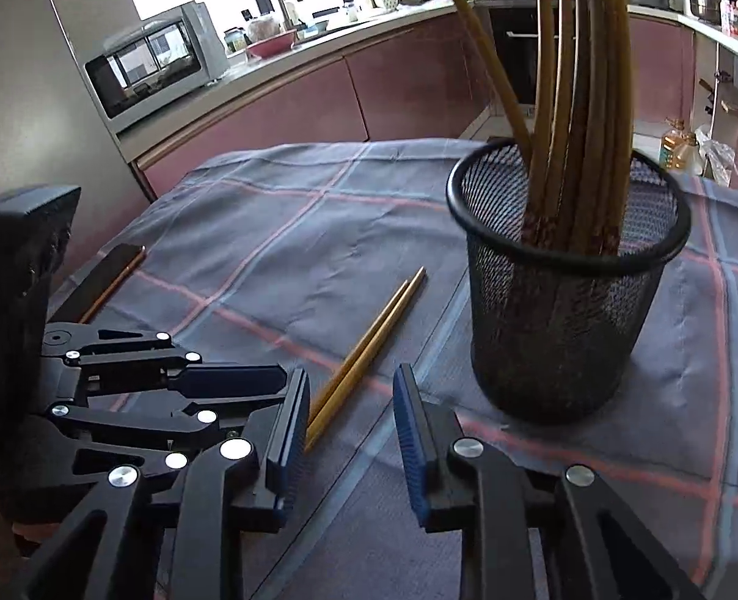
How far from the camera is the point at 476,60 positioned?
6.168ft

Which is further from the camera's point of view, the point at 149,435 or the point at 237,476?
the point at 149,435

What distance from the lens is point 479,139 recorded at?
6.426 ft

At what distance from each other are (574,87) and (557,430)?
14.6 centimetres

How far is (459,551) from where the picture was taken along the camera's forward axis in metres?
0.121

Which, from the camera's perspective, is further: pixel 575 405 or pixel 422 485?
pixel 575 405

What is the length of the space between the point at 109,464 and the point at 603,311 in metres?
0.167

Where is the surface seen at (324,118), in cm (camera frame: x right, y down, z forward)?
(-12.6, -52.3, 99.0)

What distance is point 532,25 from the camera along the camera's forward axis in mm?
1581

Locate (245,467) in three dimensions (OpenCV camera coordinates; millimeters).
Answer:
(-27, 37, 74)

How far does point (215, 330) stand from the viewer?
245mm

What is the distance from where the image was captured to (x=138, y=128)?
0.663 meters

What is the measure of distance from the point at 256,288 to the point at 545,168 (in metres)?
0.208

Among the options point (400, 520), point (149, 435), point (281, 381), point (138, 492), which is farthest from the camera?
point (281, 381)

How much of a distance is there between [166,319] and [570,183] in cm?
28.3

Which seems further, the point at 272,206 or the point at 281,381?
the point at 272,206

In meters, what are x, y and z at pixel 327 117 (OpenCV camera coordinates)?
(-0.116, -0.533, 0.999)

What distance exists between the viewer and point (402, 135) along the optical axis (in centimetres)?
136.5

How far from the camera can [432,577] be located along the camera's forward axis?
11.6 centimetres

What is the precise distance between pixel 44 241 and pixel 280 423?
0.105m

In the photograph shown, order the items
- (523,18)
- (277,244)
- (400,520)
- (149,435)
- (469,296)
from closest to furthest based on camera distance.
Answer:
(149,435) → (400,520) → (469,296) → (277,244) → (523,18)

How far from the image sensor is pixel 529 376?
0.448 feet

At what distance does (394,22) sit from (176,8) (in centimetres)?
83.1
